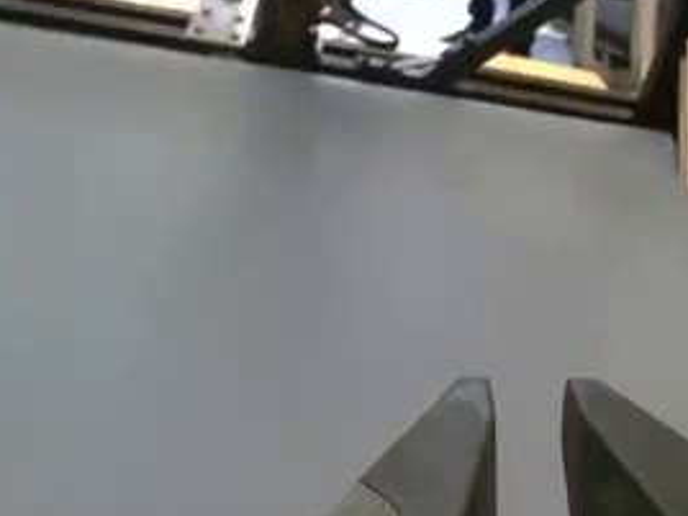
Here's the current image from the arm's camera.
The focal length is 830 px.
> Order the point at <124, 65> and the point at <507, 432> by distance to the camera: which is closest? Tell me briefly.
Should be the point at <507, 432>.
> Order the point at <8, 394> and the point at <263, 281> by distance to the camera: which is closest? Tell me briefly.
Should be the point at <8, 394>.
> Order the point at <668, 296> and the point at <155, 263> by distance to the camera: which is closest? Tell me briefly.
Should be the point at <155, 263>.
